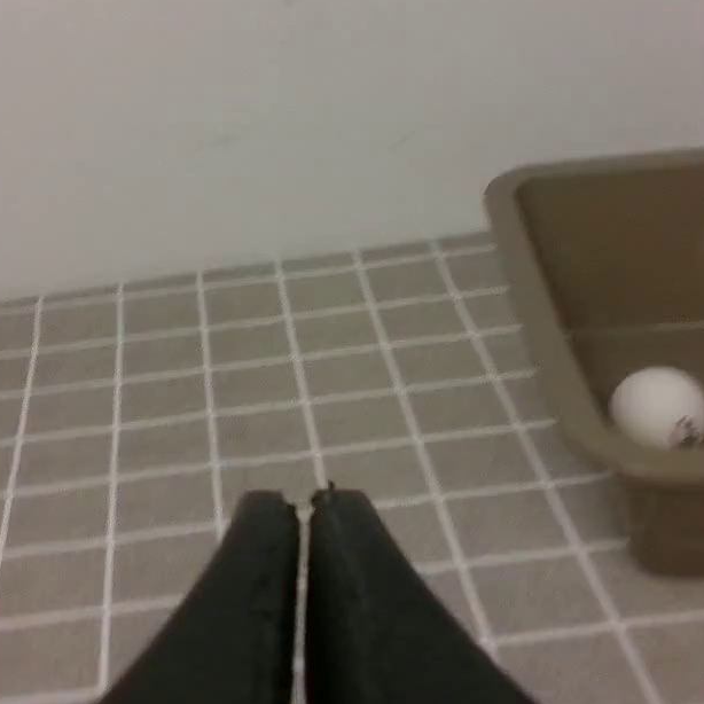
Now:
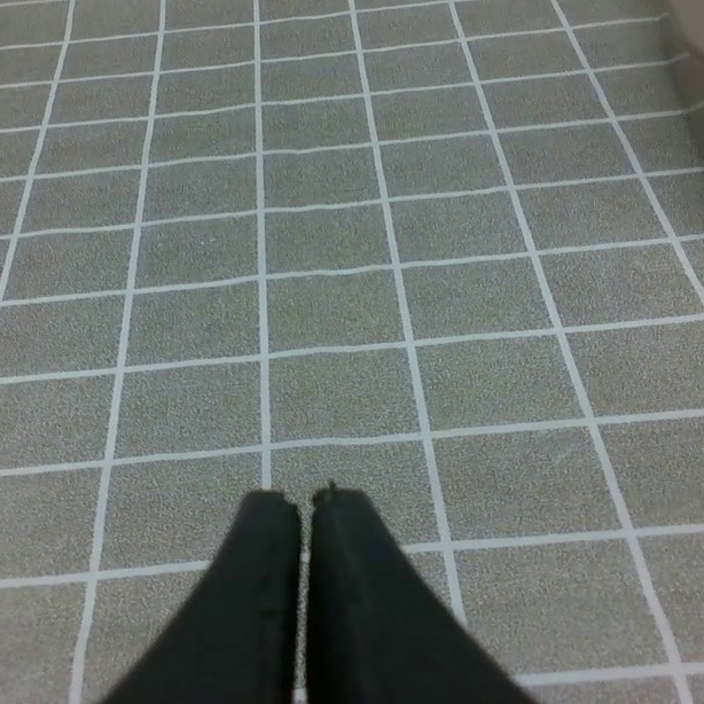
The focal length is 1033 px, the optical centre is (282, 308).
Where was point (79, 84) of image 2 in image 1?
[49, 395]
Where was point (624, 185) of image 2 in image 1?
[533, 493]
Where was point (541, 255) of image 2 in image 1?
[468, 566]
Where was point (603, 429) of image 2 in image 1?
out of view
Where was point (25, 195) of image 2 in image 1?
[6, 513]
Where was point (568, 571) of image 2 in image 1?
out of view
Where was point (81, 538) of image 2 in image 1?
out of view
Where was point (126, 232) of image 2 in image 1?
[100, 550]
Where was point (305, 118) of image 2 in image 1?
[255, 427]
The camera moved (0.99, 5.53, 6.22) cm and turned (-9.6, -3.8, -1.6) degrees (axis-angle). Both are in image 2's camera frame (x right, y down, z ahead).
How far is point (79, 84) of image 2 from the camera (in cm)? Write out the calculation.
Same point in image 1: (49, 395)
Lens distortion: small
With the camera's turn undone = (49, 395) rotated by (9.6, 3.8, 1.6) degrees = (120, 216)
Disparity in y = 216 - 84 = 132 px
Pixels from centre = 216 - 308 = -92 px
Depth = (focal length * move down - pixels from centre * move ahead) / disparity = (1033 * 5.53 - (-92) * 6.22) / 132 = (5712.49 - (-572.24)) / 132 = 6284.73 / 132 = 47.6 cm
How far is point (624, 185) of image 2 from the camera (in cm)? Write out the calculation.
Same point in image 1: (533, 493)
Lens distortion: small
With the camera's turn undone = (533, 493) rotated by (9.6, 3.8, 1.6) degrees = (599, 328)
Disparity in y = 328 - 185 = 143 px
Pixels from centre = 328 - 308 = 20 px
Depth = (focal length * move down - pixels from centre * move ahead) / disparity = (1033 * 5.53 - 20 * 6.22) / 143 = (5712.49 - 124.4) / 143 = 5588.09 / 143 = 39.1 cm
